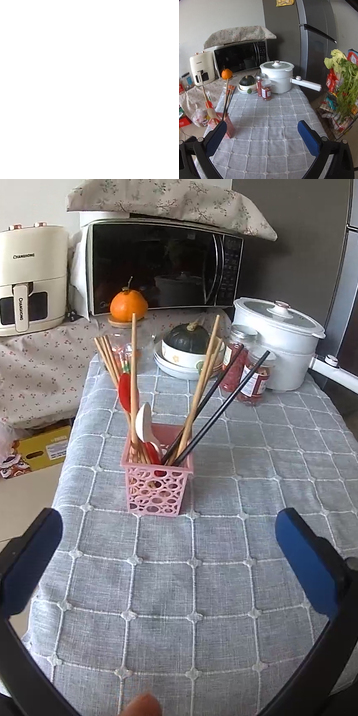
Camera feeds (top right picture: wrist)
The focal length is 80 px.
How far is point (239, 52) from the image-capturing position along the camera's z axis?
603mm

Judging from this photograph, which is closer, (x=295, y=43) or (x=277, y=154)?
(x=277, y=154)

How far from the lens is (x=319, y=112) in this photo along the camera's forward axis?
523 millimetres

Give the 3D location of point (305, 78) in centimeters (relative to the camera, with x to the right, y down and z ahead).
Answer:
(30.9, -9.4, 65.5)

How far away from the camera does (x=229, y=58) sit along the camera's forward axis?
1.924ft

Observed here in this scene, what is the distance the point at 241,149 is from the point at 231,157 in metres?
0.052

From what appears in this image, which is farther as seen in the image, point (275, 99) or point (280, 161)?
point (275, 99)

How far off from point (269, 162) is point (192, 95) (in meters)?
0.779

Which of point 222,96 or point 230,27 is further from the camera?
point 230,27

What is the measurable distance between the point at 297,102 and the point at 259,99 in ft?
0.781

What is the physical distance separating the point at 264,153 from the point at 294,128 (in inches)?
6.79

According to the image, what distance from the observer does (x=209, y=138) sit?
5.9 cm

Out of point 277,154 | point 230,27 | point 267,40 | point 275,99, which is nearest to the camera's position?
point 277,154

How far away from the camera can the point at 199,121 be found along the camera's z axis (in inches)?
20.67

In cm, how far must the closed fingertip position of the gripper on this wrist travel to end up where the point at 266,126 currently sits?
26.3

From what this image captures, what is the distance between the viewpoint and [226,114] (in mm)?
292

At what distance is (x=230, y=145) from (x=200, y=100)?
1.874 ft

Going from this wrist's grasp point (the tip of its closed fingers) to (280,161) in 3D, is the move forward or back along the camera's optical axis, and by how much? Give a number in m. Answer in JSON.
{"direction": "forward", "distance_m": 0.088}

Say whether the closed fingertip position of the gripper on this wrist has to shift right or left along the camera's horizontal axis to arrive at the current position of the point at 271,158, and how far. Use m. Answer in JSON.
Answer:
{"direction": "right", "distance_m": 0.024}

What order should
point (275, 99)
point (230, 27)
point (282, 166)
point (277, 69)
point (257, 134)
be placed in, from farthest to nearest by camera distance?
1. point (230, 27)
2. point (275, 99)
3. point (277, 69)
4. point (257, 134)
5. point (282, 166)

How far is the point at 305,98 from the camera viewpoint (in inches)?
20.34

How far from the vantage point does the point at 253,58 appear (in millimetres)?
694

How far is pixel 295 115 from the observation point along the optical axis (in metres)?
0.400

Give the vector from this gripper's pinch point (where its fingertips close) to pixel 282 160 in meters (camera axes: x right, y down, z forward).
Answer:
(0.061, 0.195, 0.089)

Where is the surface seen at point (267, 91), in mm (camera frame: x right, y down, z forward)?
(-6, 14, 482)

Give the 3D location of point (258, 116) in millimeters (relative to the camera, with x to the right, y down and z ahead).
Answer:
(-49, 137, 411)

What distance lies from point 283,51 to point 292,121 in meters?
0.665
